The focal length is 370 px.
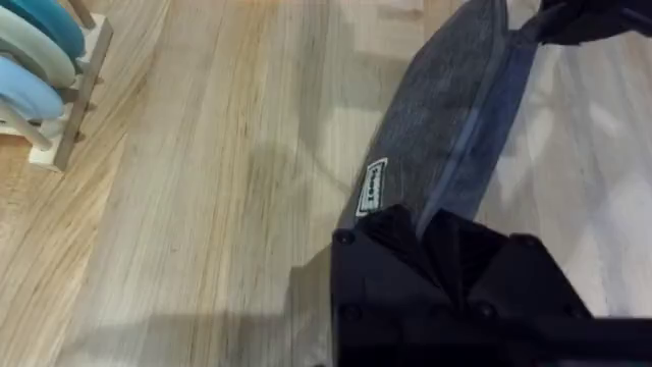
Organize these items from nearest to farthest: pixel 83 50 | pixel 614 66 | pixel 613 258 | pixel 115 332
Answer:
pixel 115 332 → pixel 83 50 → pixel 613 258 → pixel 614 66

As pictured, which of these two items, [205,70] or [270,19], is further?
[270,19]

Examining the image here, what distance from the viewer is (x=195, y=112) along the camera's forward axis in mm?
283

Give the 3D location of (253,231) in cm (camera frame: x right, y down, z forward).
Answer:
(-4.8, 3.1, 25.7)

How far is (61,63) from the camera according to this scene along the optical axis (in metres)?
0.23

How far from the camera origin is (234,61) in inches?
12.02

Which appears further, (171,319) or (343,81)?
(343,81)

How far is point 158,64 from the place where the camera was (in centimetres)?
29.4

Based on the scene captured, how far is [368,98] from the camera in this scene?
1.023ft

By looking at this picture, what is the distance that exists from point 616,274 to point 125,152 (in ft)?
1.25

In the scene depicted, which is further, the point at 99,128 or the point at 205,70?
the point at 205,70

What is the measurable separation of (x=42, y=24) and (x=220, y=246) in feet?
0.54

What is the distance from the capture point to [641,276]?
0.947 ft

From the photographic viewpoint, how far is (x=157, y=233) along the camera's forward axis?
0.25m

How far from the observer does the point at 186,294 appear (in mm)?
236

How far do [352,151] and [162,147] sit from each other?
0.14m

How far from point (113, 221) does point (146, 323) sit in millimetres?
70

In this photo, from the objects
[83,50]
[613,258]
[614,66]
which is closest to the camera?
[83,50]

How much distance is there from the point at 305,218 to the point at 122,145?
141mm

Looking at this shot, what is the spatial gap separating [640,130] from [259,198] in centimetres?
35.4

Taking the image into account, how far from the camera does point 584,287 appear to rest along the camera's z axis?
0.914ft

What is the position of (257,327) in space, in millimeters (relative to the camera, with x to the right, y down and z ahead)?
(-42, 89, 235)

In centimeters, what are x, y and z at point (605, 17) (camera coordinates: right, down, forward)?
(13.7, -8.2, 18.0)
